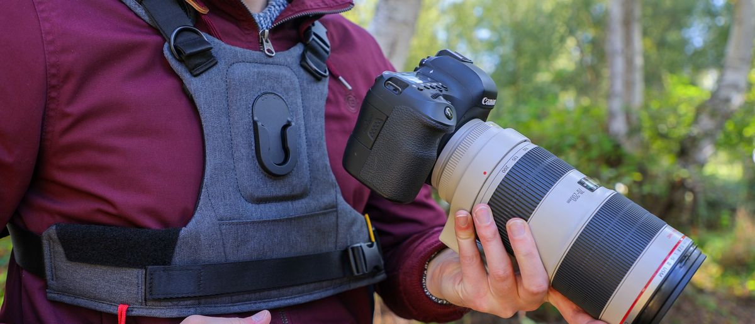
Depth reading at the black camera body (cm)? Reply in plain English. The estimated depth of the black camera body from the camera is 60 centimetres.
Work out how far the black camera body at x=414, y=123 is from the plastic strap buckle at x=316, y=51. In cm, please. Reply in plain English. The Euclidean distance from the black camera body at x=414, y=123 to the plastic strap buckle at x=316, y=51 measures 13 centimetres.
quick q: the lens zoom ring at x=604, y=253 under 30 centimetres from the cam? no
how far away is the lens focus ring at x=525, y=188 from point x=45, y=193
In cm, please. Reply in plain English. Taking depth into account, point x=45, y=193 and the lens focus ring at x=525, y=188 are 35 centimetres apart.
